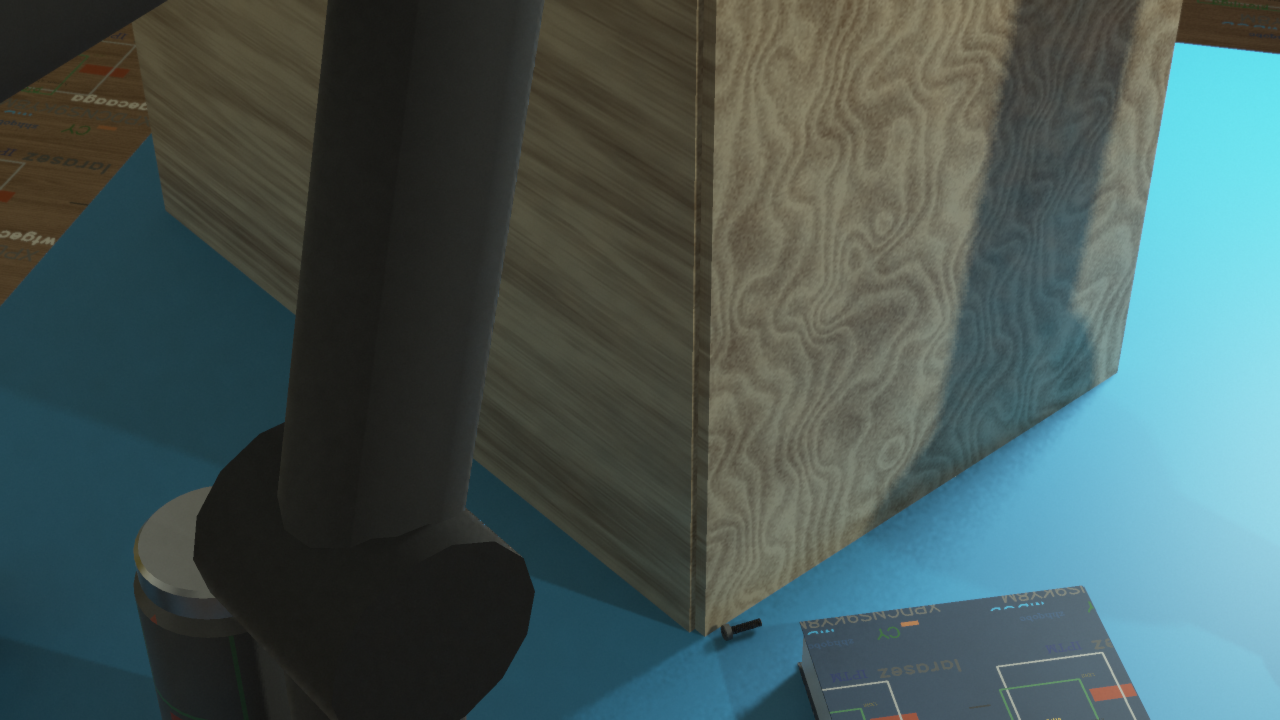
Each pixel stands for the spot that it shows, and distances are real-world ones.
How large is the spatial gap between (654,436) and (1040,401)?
0.256 m

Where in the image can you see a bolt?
(739,628)

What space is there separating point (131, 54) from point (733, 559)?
2.433 meters

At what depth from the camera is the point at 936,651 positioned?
880 millimetres

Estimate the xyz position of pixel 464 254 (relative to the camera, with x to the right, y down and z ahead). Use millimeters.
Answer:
(-52, -31, 597)

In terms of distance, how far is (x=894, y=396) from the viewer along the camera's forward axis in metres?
0.938

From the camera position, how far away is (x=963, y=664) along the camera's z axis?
0.874 metres

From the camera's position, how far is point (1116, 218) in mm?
1001

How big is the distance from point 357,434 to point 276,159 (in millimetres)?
473

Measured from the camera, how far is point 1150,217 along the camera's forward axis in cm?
120.0

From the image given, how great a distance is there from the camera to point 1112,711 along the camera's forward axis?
2.793ft

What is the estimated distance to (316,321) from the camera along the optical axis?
61.2cm

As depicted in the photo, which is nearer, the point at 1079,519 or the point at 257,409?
the point at 1079,519

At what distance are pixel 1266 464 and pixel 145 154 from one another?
701 millimetres

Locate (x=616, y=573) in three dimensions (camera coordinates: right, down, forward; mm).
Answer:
(-11, 102, 959)

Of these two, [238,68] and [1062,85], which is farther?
[238,68]

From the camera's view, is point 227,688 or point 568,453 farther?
point 568,453

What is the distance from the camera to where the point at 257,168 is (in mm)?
1086
